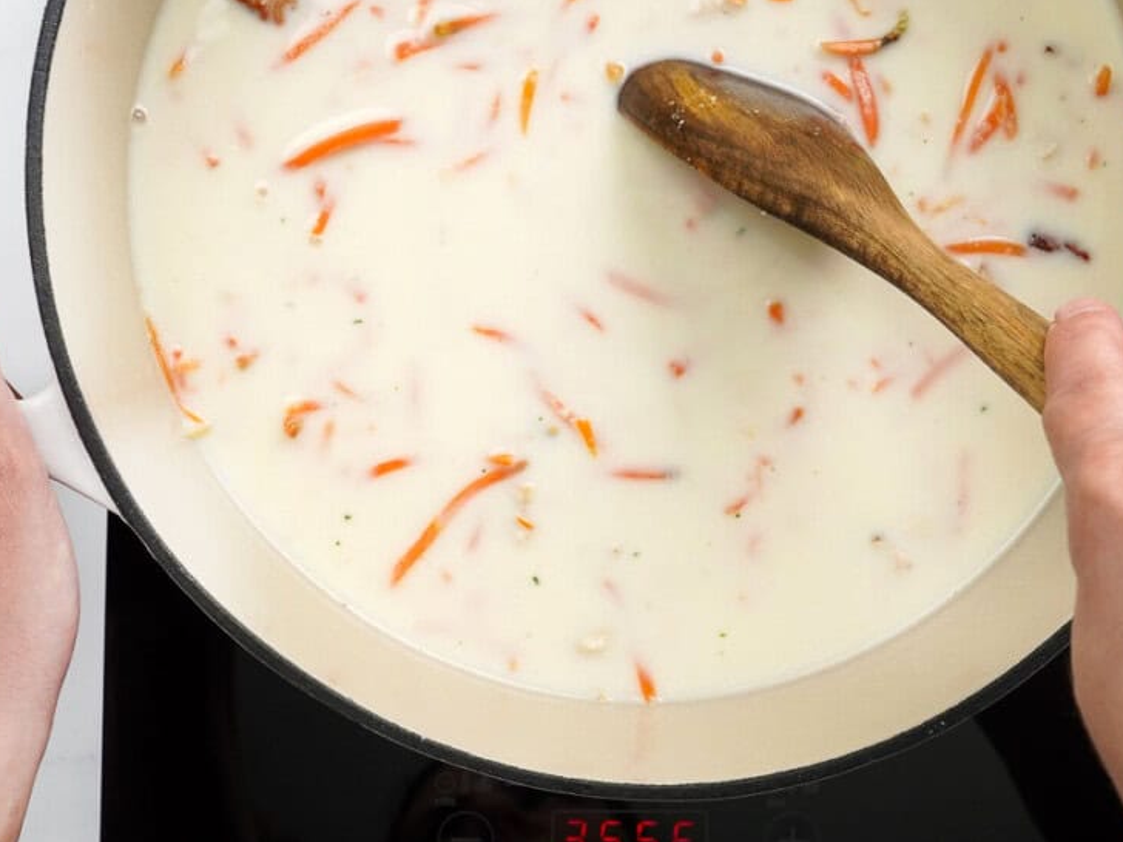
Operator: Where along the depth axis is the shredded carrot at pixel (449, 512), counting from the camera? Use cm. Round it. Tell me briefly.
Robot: About 64 cm from the camera.
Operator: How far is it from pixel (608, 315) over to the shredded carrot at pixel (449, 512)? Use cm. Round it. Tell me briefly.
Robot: Just about 7 cm.
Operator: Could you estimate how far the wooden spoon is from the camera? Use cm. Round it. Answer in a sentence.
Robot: It's about 59 cm away.
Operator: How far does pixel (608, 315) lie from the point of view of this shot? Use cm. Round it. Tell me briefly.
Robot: Roughly 64 cm.
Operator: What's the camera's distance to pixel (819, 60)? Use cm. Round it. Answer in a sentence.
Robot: Its depth is about 65 cm.
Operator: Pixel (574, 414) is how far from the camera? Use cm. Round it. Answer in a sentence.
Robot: The camera is 64 cm from pixel (574, 414).
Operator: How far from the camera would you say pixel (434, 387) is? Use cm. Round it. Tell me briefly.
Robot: Estimated at 64 cm.
